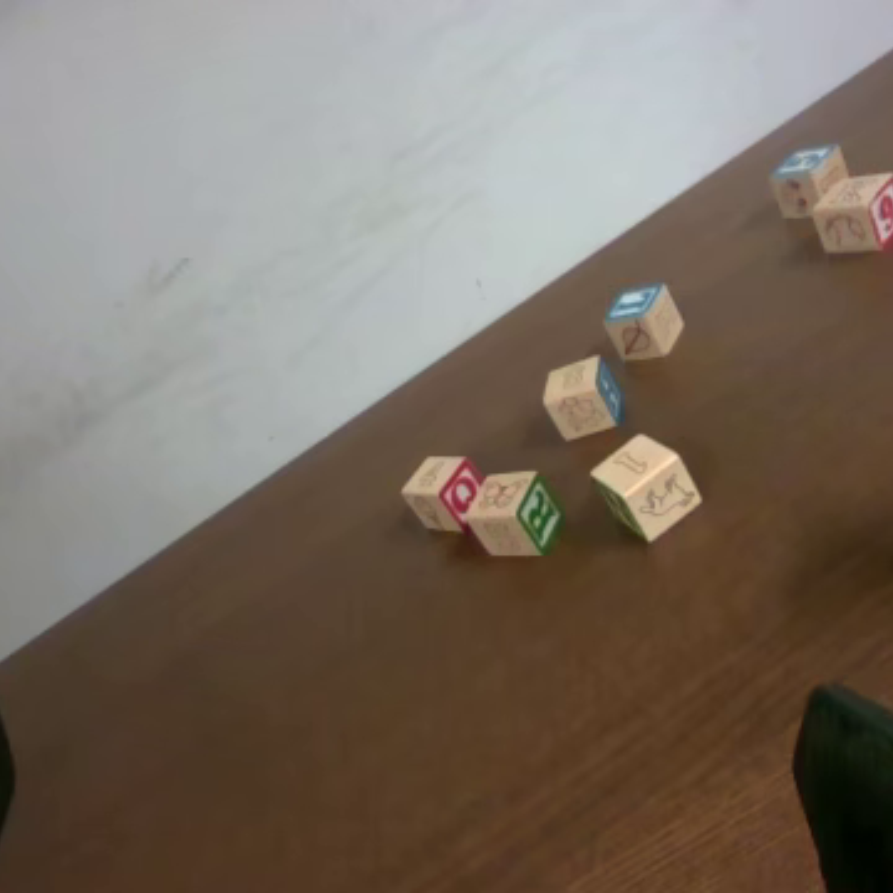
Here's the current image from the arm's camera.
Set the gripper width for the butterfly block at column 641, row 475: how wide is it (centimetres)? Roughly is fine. I'd put it at 4 cm.
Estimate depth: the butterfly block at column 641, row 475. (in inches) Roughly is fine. It's 13 in away.
